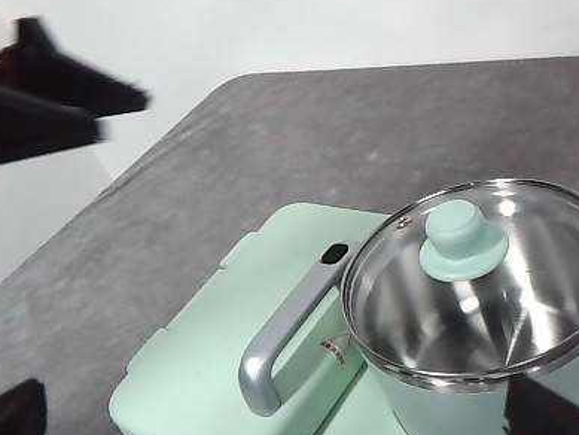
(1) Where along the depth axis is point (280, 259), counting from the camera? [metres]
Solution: 0.558
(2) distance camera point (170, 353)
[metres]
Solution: 0.523
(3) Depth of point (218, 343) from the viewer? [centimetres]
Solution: 50.9
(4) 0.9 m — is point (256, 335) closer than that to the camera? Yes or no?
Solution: Yes
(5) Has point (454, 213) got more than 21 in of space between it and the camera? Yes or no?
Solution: No
